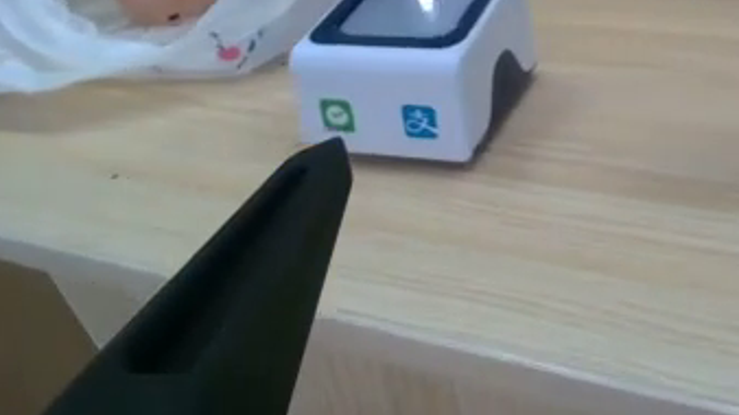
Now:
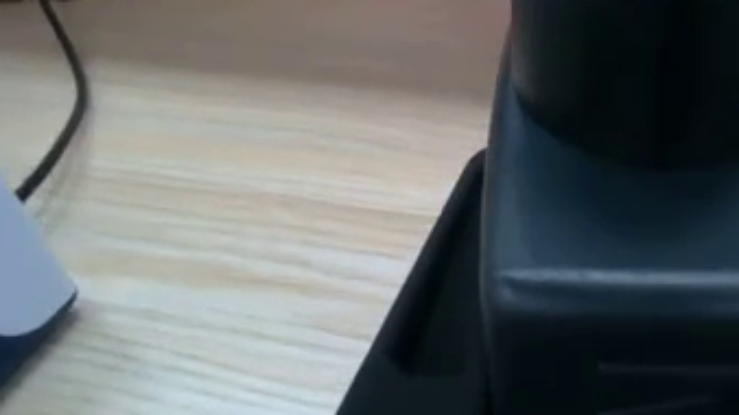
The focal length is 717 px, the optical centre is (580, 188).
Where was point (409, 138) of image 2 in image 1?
[693, 5]
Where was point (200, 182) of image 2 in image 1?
[569, 26]
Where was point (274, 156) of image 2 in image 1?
[609, 14]
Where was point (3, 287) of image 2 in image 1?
[524, 41]
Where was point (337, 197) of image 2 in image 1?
[658, 31]
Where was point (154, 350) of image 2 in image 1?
[582, 90]
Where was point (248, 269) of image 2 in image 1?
[618, 61]
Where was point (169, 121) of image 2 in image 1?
[534, 0]
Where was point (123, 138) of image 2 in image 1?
hidden
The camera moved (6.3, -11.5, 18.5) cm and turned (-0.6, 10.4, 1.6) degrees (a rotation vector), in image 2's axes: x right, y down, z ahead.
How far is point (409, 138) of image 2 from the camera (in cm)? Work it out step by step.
In image 1: (693, 5)
Lens distortion: small
Corrected for the turn = (693, 5) rotated by (0.6, -10.4, -1.6) degrees = (557, -2)
Shift in x = 557 - 409 = 148 px
Pixels from centre = 557 - 580 = -23 px
Depth = (focal length * move right - pixels from centre * move ahead) / shift = (717 * 6.3 - (-23) * 18.5) / 148 = (4517.1 - (-425.5)) / 148 = 4942.6 / 148 = 33.4 cm
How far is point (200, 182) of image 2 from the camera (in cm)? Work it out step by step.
In image 1: (569, 26)
Lens distortion: small
Corrected for the turn = (569, 26) rotated by (0.6, -10.4, -1.6) degrees = (432, 17)
Shift in x = 432 - 200 = 232 px
Pixels from centre = 432 - 580 = -148 px
Depth = (focal length * move right - pixels from centre * move ahead) / shift = (717 * 6.3 - (-148) * 18.5) / 232 = (4517.1 - (-2738)) / 232 = 7255.1 / 232 = 31.3 cm
